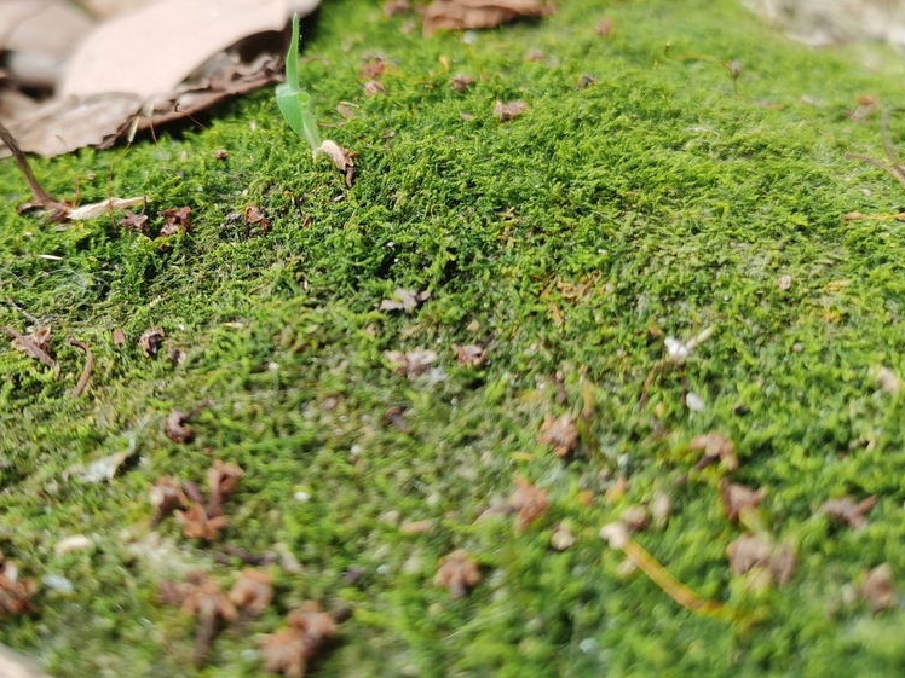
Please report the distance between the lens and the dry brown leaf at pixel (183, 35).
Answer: 17.6 cm.
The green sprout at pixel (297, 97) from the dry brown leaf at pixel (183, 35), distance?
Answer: 3.9 cm.
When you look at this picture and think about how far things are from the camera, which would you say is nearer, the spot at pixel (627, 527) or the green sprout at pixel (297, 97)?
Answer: The spot at pixel (627, 527).
